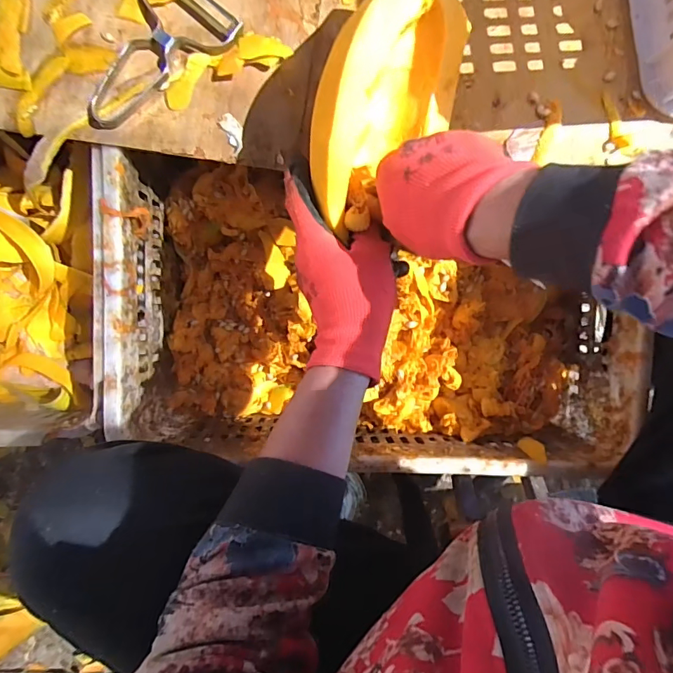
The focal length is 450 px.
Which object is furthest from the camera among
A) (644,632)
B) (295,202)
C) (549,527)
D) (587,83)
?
(587,83)

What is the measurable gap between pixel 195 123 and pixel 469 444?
406mm

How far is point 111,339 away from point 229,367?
16.5cm

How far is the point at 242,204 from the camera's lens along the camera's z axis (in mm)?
510

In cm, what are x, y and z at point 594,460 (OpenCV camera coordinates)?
(25.2, 12.1, 44.1)

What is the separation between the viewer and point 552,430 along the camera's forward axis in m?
0.539

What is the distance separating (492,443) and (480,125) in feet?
1.037

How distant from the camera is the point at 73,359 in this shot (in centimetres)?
48.3

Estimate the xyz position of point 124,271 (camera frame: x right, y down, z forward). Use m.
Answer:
(-0.193, -0.060, 0.407)

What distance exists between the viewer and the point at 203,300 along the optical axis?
56.0 centimetres

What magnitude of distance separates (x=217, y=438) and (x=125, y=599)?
17.9cm

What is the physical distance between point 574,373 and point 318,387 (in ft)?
1.238

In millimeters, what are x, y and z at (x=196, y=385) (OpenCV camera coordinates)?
(-168, 59, 539)

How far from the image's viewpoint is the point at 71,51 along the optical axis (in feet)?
1.250

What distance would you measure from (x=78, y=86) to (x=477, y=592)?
47.3 centimetres

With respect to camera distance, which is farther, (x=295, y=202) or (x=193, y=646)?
(x=295, y=202)

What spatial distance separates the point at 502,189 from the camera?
24.1 centimetres

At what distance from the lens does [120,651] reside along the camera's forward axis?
31.0 cm

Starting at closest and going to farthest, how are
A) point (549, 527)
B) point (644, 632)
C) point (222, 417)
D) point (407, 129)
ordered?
point (644, 632) → point (549, 527) → point (407, 129) → point (222, 417)

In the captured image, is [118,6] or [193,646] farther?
[118,6]

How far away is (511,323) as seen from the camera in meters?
0.523

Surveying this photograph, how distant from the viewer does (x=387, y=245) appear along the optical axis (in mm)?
323

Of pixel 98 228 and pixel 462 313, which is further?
pixel 462 313
